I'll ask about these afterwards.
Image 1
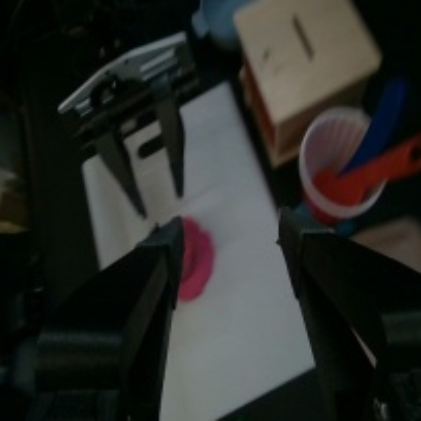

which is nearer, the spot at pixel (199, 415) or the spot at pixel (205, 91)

The spot at pixel (199, 415)

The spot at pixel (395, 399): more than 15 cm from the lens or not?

No

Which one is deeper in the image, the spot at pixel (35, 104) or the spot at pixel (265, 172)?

The spot at pixel (35, 104)

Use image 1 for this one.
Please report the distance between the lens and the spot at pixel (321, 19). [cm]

Approx. 38.9 cm

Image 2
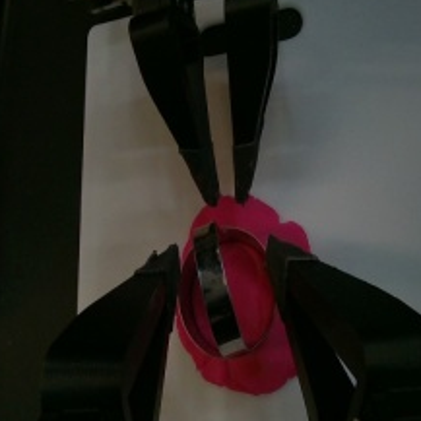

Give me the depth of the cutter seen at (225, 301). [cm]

Approx. 13.6 cm

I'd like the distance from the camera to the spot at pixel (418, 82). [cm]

Approx. 20.9 cm

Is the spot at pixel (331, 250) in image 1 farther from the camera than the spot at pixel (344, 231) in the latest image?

No

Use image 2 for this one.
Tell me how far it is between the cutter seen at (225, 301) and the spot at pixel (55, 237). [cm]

Approx. 16.5 cm

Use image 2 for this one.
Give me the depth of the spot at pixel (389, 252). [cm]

Approx. 19.0 cm

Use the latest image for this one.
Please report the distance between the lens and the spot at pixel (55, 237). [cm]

Approx. 23.6 cm

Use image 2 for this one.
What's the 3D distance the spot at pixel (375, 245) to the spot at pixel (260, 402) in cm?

Approx. 10.3 cm

